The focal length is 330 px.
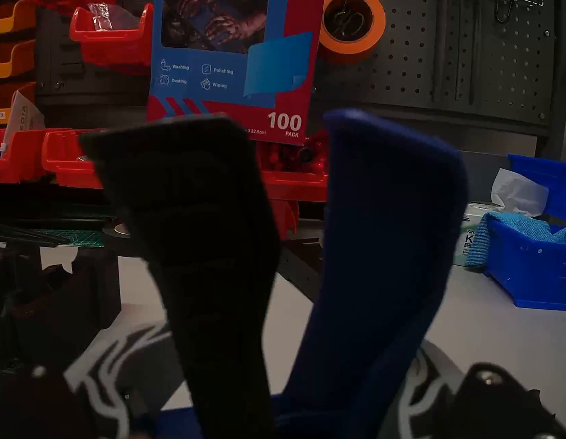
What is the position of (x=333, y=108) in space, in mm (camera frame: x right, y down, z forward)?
(85, -187, 555)

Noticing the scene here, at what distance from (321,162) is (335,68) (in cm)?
23.6

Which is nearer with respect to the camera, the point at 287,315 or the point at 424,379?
the point at 424,379

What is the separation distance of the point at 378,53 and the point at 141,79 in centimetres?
40.4

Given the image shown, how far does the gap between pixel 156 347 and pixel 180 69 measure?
330 millimetres

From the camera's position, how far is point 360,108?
0.557 m

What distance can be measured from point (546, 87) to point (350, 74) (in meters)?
0.367

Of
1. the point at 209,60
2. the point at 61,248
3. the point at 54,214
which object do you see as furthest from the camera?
the point at 54,214

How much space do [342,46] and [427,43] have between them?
0.547 feet

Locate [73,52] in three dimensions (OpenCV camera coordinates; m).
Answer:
(-0.370, -0.297, 0.524)

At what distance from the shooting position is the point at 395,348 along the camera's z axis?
0.076 meters

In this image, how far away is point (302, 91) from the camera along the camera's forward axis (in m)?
0.357

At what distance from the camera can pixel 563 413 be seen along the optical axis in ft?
0.599

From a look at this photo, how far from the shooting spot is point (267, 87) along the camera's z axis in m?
0.353

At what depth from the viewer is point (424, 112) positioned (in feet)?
1.823

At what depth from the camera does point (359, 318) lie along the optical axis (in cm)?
7.6

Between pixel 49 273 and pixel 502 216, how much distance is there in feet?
1.581

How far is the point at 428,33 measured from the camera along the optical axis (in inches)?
20.60

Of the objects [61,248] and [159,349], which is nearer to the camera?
[159,349]

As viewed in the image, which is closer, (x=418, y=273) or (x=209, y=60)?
(x=418, y=273)

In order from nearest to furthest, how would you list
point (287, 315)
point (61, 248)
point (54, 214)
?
point (287, 315)
point (61, 248)
point (54, 214)

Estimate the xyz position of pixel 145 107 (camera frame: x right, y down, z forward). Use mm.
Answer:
(-241, -197, 557)

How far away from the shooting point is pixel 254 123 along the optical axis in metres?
0.365
